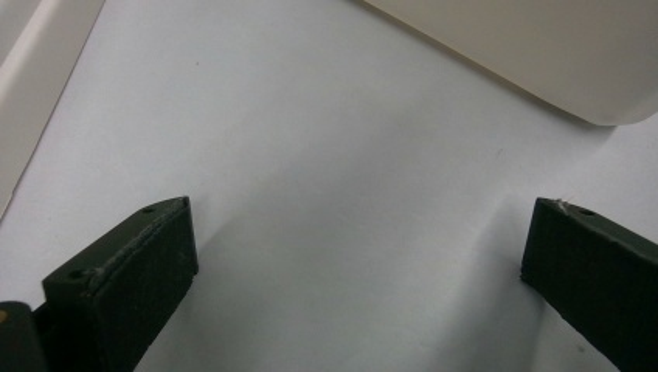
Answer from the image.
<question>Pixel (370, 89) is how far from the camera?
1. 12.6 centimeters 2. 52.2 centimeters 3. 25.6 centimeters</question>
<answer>1. 12.6 centimeters</answer>
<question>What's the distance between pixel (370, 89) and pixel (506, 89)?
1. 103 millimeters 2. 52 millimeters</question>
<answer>2. 52 millimeters</answer>
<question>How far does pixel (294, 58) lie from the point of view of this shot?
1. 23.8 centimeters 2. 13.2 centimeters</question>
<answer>2. 13.2 centimeters</answer>
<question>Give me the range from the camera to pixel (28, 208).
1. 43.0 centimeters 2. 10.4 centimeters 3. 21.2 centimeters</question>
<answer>2. 10.4 centimeters</answer>
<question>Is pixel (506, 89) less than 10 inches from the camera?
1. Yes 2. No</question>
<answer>1. Yes</answer>
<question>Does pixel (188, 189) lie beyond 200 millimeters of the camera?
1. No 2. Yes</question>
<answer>1. No</answer>
